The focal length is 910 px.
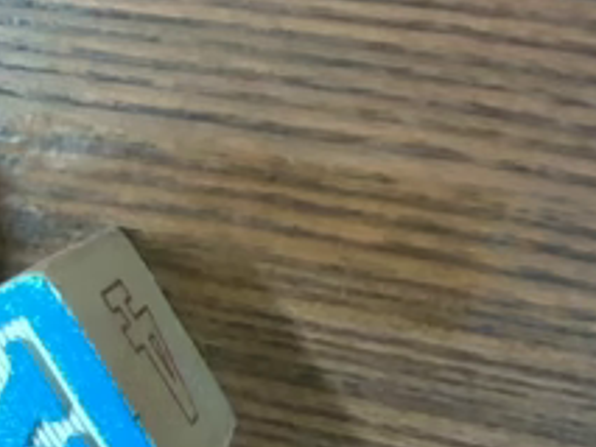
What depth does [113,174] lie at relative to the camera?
0.367 feet

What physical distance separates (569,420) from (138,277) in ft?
0.17

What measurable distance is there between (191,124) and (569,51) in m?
0.04

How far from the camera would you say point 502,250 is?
0.362 ft

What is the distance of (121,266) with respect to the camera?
0.10 meters

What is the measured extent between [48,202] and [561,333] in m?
0.06

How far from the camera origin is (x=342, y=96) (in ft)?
0.36

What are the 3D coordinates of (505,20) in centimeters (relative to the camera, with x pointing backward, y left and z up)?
(-10.7, -2.1, 2.2)

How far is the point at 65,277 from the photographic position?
8.8 cm

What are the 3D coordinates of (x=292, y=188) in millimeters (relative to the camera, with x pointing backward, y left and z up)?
(-111, 1, 4)

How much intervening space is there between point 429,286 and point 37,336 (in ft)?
0.16

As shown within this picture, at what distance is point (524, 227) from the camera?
0.11m

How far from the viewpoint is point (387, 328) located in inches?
4.42

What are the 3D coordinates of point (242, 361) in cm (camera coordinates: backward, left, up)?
(-11.4, 0.7, -1.7)

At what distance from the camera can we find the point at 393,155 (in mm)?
110

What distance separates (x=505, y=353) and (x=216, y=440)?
3.5 centimetres

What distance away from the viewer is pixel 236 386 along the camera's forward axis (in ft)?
0.38

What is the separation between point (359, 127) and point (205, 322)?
1.17 inches
